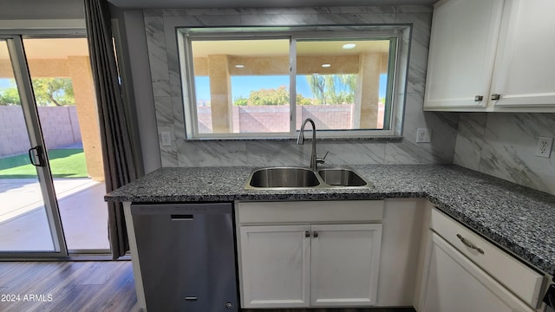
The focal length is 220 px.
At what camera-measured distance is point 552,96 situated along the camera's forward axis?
36.6 inches

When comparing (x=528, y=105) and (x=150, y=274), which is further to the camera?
(x=150, y=274)

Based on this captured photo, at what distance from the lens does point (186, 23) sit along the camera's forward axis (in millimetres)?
1693

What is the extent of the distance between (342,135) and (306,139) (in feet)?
1.05

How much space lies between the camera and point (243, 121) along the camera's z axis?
1965 millimetres

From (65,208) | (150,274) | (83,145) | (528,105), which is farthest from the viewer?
(65,208)

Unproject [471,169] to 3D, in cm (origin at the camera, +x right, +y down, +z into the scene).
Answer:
(151, 10, 170)

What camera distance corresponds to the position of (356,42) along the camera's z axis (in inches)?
72.9

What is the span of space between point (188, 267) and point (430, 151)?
2071 millimetres

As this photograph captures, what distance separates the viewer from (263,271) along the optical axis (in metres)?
1.40

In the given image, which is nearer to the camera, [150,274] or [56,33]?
[150,274]

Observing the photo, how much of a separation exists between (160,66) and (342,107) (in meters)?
1.56

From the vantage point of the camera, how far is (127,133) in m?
1.77

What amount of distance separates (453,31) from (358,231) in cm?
145

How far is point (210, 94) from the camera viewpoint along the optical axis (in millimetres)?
1927

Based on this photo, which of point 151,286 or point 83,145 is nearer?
point 151,286

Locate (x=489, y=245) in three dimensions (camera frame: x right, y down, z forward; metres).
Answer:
(0.87, 0.37, 0.89)

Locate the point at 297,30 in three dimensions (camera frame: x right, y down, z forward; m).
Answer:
(0.16, -1.01, 1.77)

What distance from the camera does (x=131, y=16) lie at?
1.69 m

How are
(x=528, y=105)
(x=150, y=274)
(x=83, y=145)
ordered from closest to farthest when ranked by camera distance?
(x=528, y=105), (x=150, y=274), (x=83, y=145)

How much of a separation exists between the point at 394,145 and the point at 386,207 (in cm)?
76

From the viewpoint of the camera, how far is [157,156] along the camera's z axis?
6.29ft

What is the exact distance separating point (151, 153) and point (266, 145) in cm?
101
